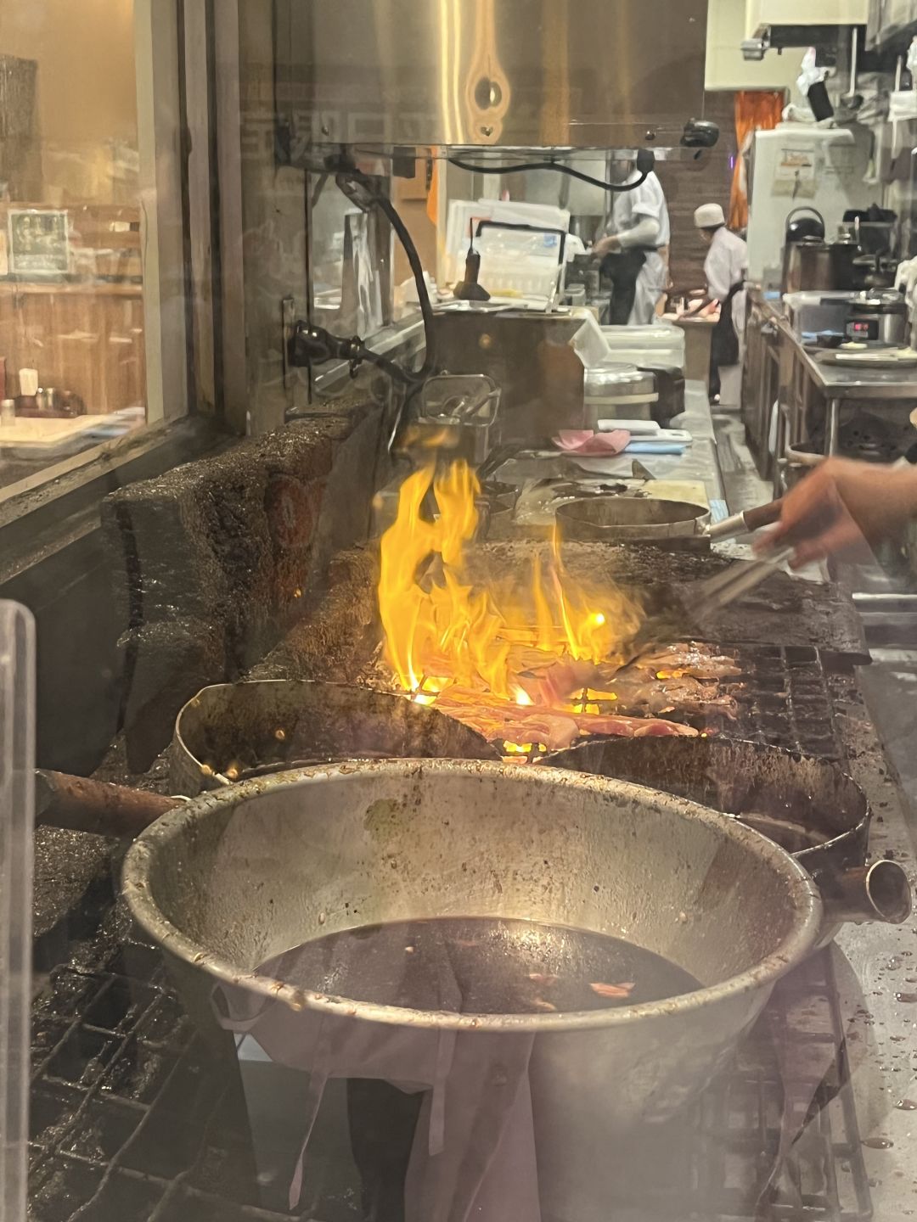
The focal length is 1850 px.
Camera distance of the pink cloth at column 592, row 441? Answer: Its depth is about 350 centimeters.
